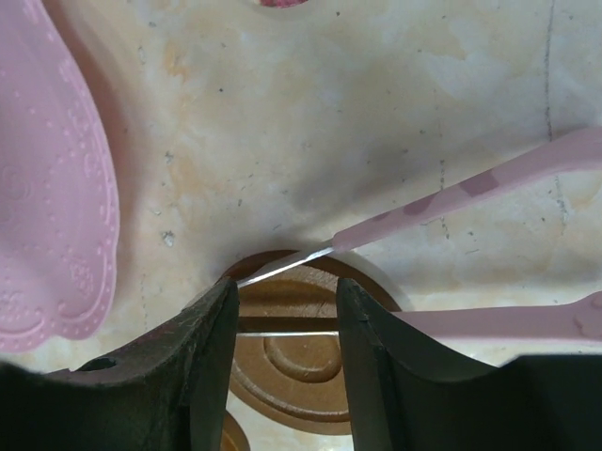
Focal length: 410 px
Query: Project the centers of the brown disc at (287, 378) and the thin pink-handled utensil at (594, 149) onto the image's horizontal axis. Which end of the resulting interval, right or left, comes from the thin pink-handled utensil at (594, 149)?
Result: right
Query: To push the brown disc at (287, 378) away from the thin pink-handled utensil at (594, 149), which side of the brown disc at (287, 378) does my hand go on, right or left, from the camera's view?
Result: right
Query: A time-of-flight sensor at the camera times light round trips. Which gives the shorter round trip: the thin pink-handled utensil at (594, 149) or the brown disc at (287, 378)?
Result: the thin pink-handled utensil
